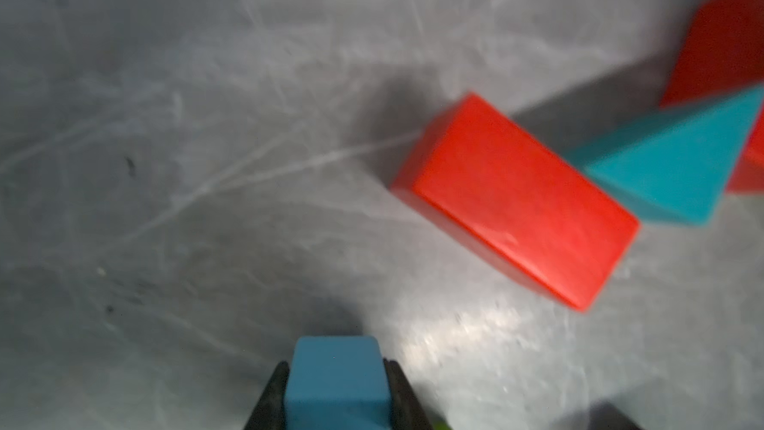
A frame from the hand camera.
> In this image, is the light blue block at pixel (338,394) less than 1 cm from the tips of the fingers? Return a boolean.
false
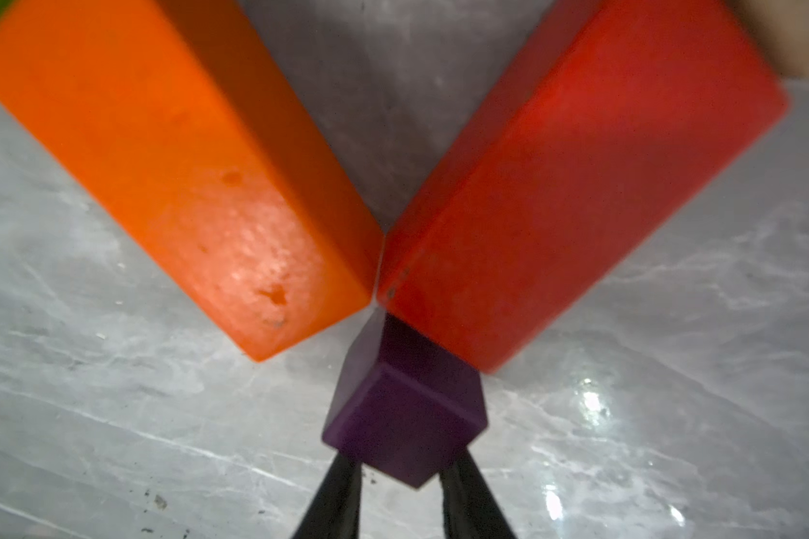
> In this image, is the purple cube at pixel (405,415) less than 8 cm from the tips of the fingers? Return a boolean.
true
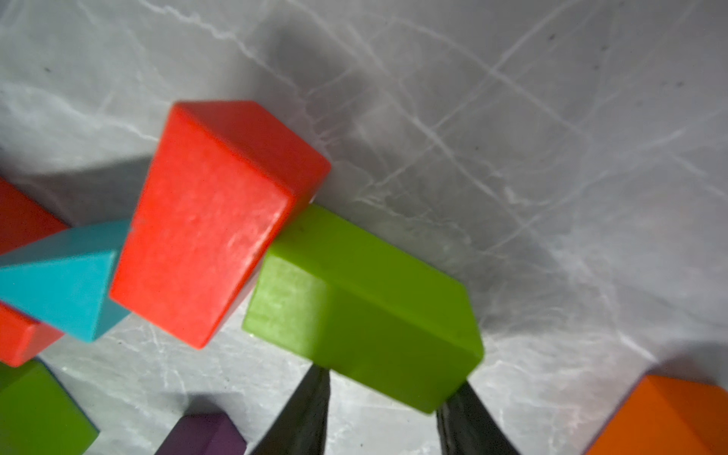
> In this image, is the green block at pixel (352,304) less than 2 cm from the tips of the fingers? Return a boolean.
false
